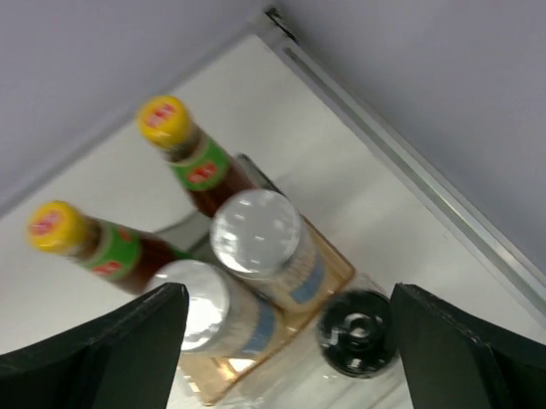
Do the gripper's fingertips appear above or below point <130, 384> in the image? Above
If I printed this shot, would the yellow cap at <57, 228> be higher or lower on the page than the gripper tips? Higher
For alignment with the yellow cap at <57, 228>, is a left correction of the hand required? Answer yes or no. Yes
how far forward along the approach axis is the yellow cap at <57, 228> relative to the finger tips 7.0 cm
